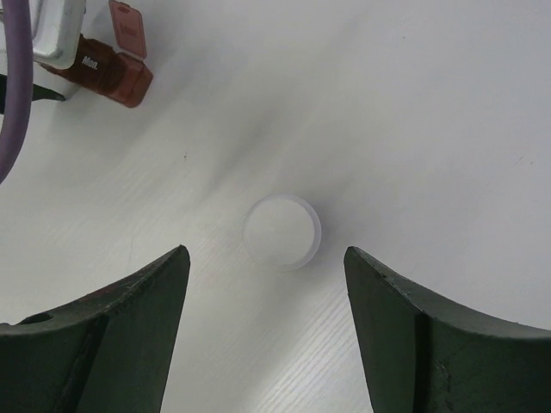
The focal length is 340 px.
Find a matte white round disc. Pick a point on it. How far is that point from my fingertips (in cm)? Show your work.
Where the fingertips would meet: at (267, 255), depth ≈ 14.9 cm
Matte white round disc: at (281, 231), depth ≈ 19.7 cm
Forward = object depth − fingertip depth = 19.7 − 14.9 = 4.8 cm
Right of the fingertips ≈ 0.7 cm
Down from the fingertips ≈ -0.7 cm
Straight-line distance = √(forward² + right² + down²) = √(4.8² + 0.7² + (-0.7)²) = 4.9 cm
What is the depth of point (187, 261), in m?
0.149
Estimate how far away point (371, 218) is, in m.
0.275
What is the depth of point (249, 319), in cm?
27.5
